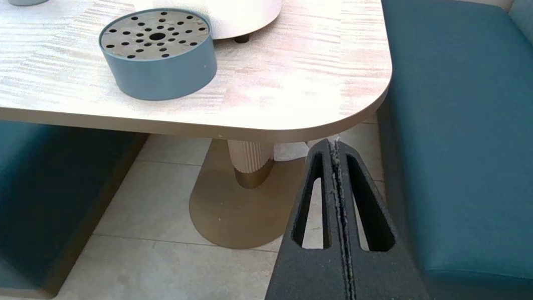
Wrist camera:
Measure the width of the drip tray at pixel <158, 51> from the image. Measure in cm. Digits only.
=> 11.2
